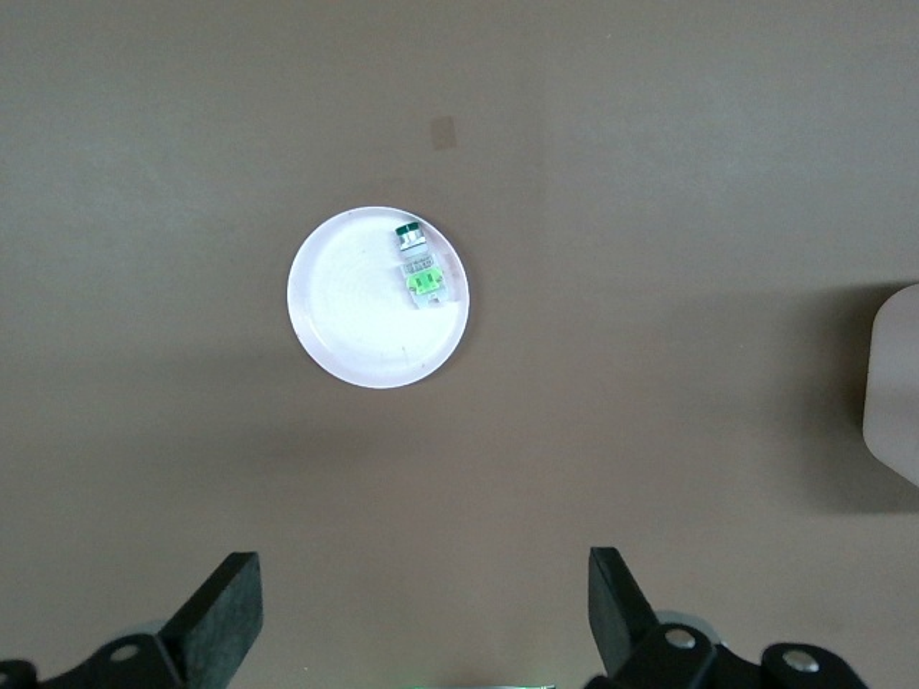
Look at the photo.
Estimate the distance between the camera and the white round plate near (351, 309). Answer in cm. 58.4
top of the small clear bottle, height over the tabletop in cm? 3.1
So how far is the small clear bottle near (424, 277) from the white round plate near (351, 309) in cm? 9.1
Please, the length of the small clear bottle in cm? 8.6
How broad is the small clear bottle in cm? 3.7
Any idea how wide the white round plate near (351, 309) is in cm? 18.6
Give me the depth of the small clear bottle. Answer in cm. 54.8
